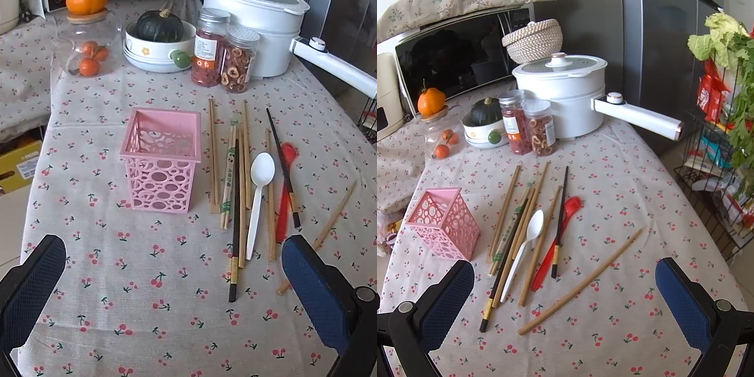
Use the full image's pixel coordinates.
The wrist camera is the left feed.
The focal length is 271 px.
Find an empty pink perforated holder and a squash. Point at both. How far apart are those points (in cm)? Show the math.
Empty pink perforated holder: at (160, 160), depth ≈ 25.0 cm
Squash: at (159, 25), depth ≈ 48.5 cm
Gap across the image ≈ 26.7 cm
Depth gap = 48.5 - 25.0 = 23.5 cm
Straight-line distance = √(gap across the image² + depth gap²) = √(26.7² + 23.5²) = 35.6 cm
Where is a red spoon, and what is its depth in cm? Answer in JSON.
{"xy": [284, 199], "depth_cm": 34.4}
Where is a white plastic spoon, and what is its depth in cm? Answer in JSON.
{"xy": [258, 190], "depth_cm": 33.6}
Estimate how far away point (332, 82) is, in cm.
96.8
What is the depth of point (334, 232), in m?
0.308
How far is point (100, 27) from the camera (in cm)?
47.1
